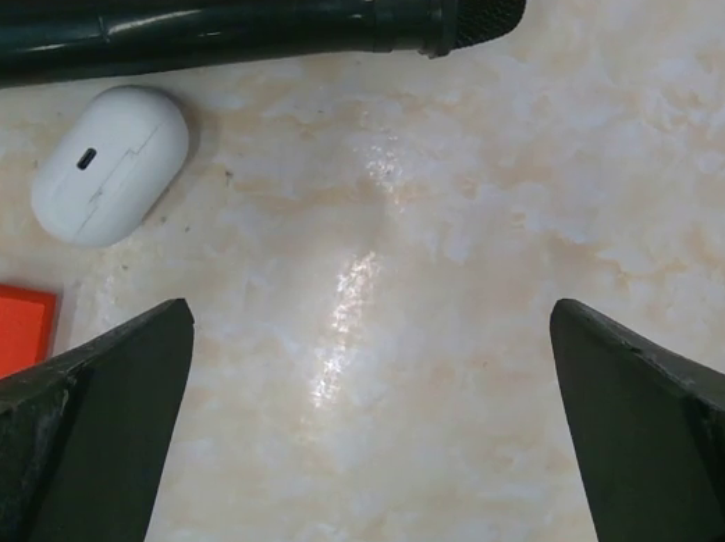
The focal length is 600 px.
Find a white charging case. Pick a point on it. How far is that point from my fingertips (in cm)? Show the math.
Where the fingertips would meet: at (371, 311), depth: about 14.9 cm
White charging case: at (110, 168), depth: about 21.8 cm
Ahead = object depth - fingertip depth = 21.8 - 14.9 = 6.9 cm
Right of the fingertips: about -9.7 cm
Down from the fingertips: about -4.2 cm
Total distance = sqrt(ahead^2 + right^2 + down^2) = sqrt(6.9^2 + (-9.7)^2 + (-4.2)^2) = 12.6 cm
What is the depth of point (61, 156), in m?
0.218
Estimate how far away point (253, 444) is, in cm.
27.4
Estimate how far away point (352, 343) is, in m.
0.274
